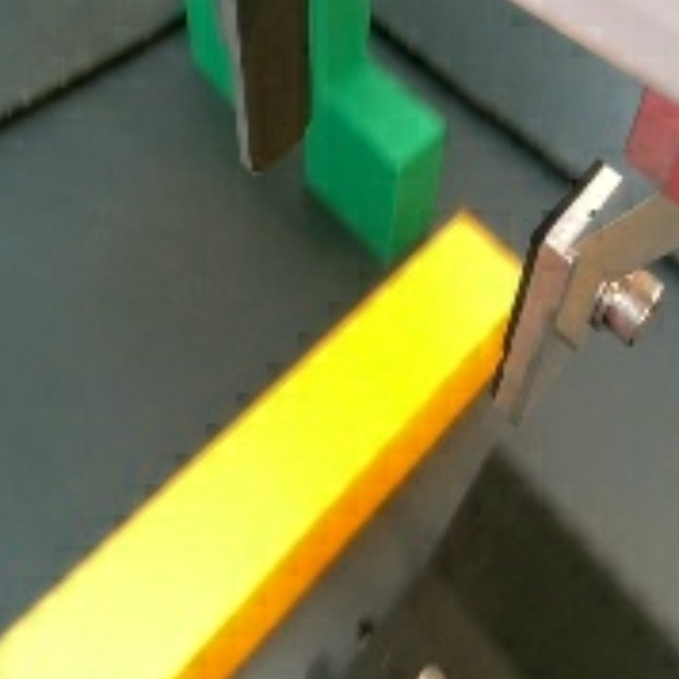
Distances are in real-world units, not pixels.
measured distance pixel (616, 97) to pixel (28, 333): 287 mm
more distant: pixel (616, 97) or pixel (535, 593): pixel (616, 97)
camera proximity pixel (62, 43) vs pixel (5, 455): pixel (5, 455)
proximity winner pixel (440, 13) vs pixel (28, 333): pixel (28, 333)
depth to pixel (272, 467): 190 mm
